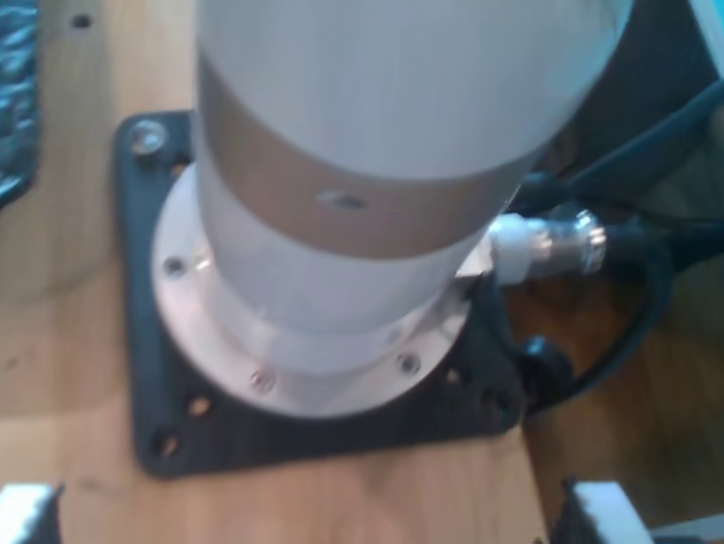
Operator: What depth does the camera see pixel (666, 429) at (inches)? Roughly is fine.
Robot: Roughly 50 in
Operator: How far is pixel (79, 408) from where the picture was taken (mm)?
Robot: Roughly 302 mm
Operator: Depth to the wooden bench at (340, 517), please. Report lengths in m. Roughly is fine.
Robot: Roughly 0.30 m
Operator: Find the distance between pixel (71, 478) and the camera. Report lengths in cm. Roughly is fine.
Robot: Roughly 29 cm
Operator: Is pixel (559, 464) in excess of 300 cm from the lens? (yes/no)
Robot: No
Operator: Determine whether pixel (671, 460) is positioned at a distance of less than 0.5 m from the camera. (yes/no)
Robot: No
